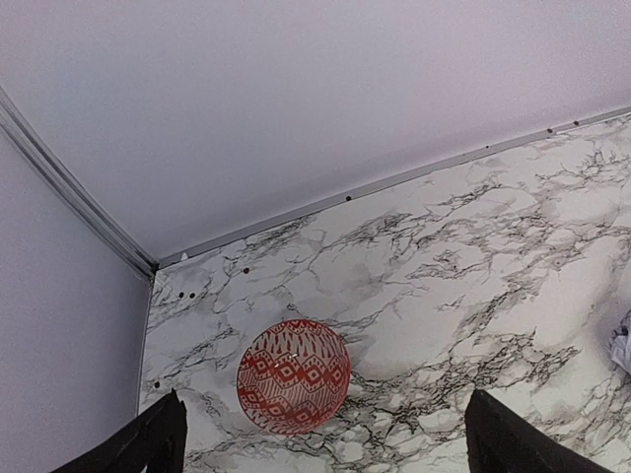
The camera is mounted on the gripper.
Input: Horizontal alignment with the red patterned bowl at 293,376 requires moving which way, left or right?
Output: left
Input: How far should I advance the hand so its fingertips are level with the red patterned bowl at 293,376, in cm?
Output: 19.0
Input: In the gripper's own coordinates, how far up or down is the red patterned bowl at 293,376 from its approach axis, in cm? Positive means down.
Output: 19.0
